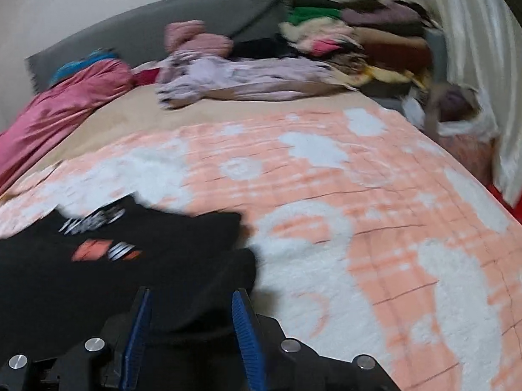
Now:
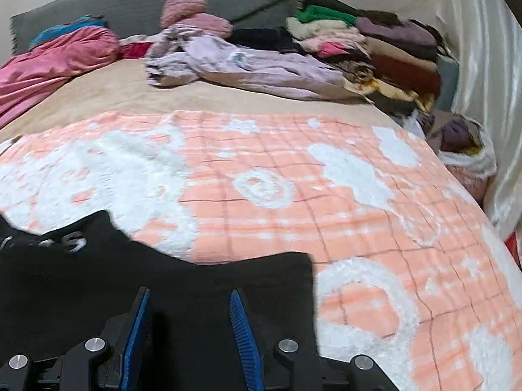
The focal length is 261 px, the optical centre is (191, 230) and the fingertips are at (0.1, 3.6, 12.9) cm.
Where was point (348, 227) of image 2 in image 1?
[300, 182]
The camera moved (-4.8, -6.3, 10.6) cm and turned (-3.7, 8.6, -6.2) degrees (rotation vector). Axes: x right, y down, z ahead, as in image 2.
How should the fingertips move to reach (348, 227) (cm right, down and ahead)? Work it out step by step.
Match in image 1: (300, 182)
Lens distortion: too large to triangulate
Depth by eye ≈ 20.6 cm
Right of the camera ≈ 14.3 cm
Down from the camera ≈ -0.3 cm
Offset = (right, down, depth) − fingertips = (14.3, -0.3, 20.6) − (0.1, 3.6, 12.9) = (14.2, -3.9, 7.7) cm
Between the fingers? no
